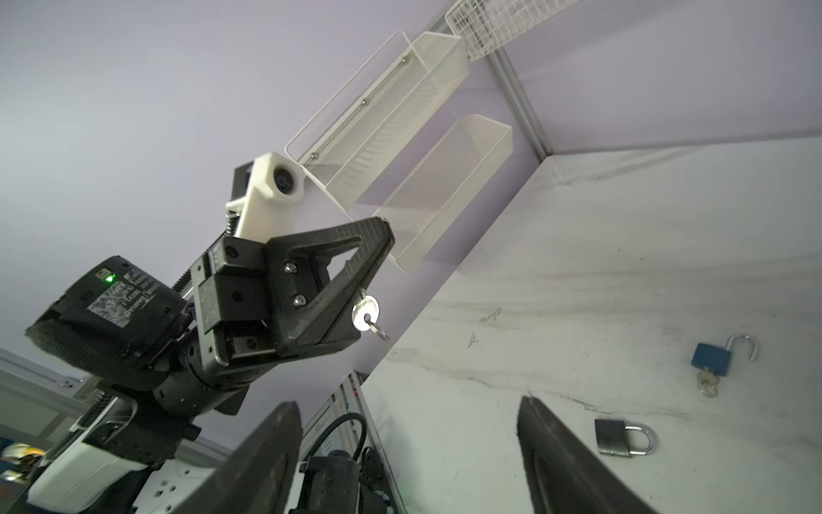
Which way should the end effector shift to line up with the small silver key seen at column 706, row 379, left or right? Right
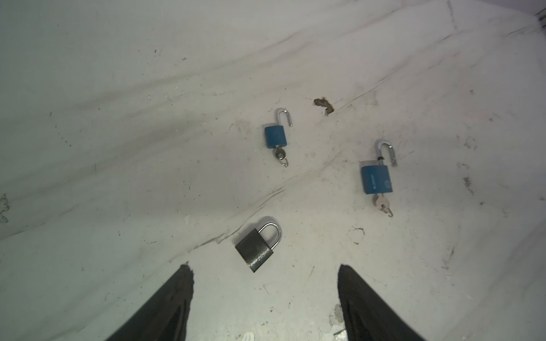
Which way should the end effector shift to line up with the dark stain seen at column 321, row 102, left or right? Right
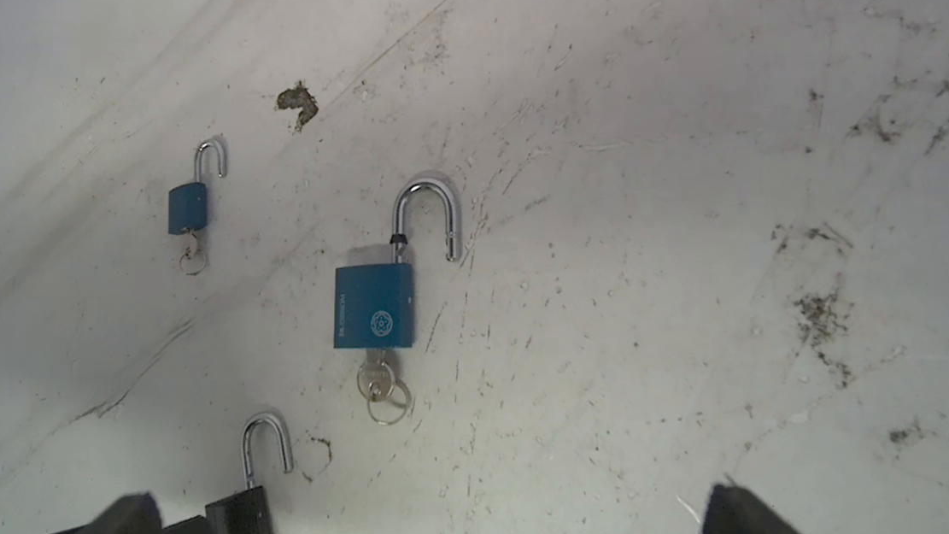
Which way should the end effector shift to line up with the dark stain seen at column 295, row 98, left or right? Left
